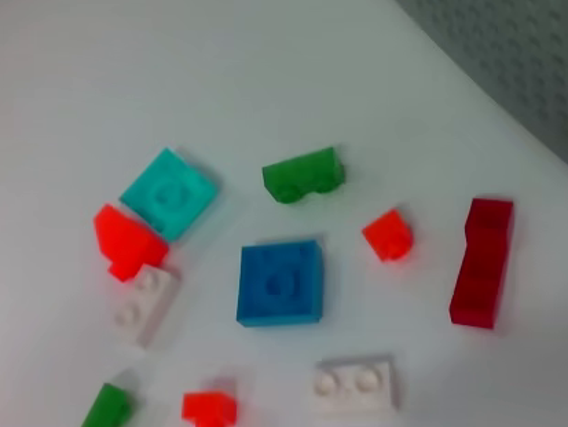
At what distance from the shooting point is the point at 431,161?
34.0 cm

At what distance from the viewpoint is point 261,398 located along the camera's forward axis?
0.323 metres

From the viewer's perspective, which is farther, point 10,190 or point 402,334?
point 10,190

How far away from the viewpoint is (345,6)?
0.391 m

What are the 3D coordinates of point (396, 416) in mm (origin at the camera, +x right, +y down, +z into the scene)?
(41, 73, 302)

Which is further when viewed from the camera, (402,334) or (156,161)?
(156,161)

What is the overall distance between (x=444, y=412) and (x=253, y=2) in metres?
0.223

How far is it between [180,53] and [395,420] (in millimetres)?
213

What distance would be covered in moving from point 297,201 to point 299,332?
0.058 meters

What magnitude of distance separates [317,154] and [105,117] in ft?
0.412

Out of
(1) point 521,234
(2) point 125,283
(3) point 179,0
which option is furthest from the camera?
(3) point 179,0

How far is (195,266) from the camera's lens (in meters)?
0.359

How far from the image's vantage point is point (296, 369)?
32.3cm

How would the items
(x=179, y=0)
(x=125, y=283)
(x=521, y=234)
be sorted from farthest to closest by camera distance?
1. (x=179, y=0)
2. (x=125, y=283)
3. (x=521, y=234)

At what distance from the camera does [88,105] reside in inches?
16.65

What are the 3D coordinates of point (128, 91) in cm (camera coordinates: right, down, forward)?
(-7.7, -6.1, 41.7)

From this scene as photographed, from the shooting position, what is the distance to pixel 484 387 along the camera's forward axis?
29.4cm

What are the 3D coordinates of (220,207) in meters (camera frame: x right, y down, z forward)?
(-0.028, -0.003, 0.368)

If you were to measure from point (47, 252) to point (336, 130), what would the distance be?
0.476 feet

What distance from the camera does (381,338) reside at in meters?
0.316

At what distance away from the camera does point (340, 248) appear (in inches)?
13.30

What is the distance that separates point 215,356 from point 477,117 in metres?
0.145
